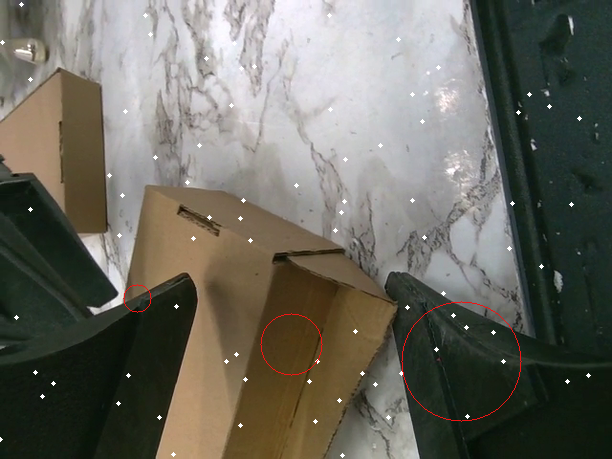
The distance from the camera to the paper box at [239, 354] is 15 cm.
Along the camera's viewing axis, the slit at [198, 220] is 16 cm out.
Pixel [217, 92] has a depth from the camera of 23 cm.
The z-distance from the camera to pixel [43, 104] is 31 cm.
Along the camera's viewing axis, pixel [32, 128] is 33 cm out.
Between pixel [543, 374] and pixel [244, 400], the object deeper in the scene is pixel [244, 400].
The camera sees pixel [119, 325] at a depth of 9 cm.
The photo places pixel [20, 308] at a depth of 15 cm.
